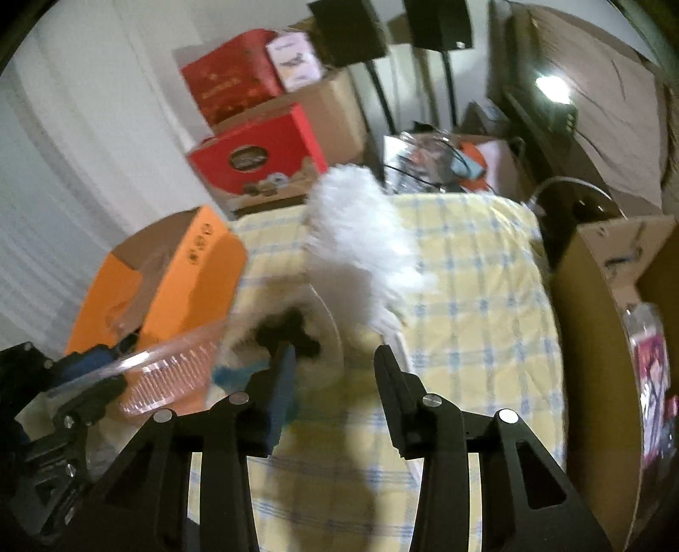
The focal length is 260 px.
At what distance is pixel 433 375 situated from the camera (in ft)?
0.609

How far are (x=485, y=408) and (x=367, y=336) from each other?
0.119 metres

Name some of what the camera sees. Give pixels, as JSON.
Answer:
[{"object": "duster", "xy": [360, 229]}]

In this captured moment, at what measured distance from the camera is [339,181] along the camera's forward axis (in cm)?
21.8

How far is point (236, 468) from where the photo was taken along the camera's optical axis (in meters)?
0.051

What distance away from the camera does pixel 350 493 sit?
0.152 metres

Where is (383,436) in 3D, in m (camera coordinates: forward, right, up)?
(0.175, 0.037, -0.118)

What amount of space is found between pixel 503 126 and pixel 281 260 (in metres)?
0.809

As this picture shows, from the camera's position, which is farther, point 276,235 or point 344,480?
point 276,235

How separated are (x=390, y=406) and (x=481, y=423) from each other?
0.104 feet

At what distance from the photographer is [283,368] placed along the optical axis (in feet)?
0.331

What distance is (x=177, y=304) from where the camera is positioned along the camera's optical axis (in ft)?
0.678

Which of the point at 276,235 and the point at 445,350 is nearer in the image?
the point at 445,350

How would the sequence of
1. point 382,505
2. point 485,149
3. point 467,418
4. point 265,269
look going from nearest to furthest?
1. point 467,418
2. point 382,505
3. point 265,269
4. point 485,149

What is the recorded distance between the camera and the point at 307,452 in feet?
0.581

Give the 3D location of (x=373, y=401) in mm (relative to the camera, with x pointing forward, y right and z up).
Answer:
(193, 31, -95)

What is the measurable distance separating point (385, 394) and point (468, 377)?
0.425 feet

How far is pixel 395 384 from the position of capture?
0.083 m
